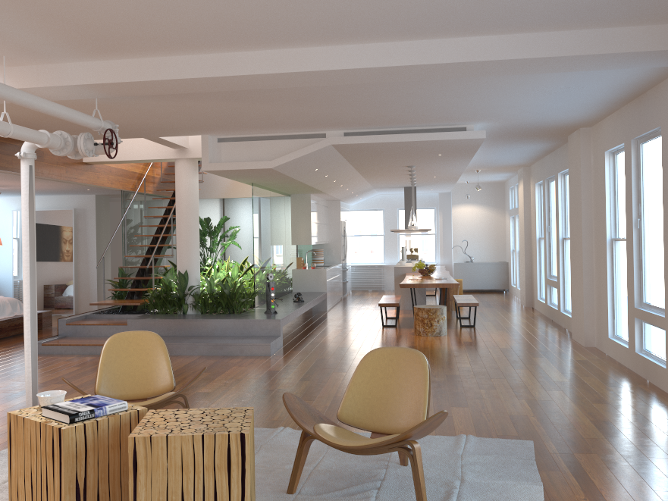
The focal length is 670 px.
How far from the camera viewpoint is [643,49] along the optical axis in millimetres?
4579

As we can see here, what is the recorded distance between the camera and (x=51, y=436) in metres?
3.25

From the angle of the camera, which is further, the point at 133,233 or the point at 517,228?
the point at 517,228

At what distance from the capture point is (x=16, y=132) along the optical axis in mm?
4928

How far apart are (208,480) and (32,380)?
3.16 m

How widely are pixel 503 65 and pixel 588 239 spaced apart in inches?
165

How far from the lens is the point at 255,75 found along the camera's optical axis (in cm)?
495

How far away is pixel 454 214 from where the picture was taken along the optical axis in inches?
673

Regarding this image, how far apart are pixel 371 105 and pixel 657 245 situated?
118 inches

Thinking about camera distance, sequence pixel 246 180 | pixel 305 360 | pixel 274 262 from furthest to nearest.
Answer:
1. pixel 274 262
2. pixel 246 180
3. pixel 305 360

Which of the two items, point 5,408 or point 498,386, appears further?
point 498,386

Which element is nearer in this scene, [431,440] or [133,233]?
[431,440]

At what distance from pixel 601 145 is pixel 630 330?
222cm

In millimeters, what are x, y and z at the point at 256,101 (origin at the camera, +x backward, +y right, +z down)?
(-6273, -727, -1404)

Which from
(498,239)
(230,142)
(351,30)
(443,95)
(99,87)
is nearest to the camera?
(351,30)

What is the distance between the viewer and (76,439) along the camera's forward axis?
324 centimetres

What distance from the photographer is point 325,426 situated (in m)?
3.66

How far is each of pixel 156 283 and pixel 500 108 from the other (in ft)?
21.0

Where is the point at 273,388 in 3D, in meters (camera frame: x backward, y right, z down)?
(-6.34, -0.57, 1.30)

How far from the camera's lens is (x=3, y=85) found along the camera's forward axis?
4.34 meters

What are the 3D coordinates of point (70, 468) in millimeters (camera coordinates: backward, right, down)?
(-3216, -1269, 1050)

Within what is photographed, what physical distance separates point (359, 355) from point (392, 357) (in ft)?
13.1

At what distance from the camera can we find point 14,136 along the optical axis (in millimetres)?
4949
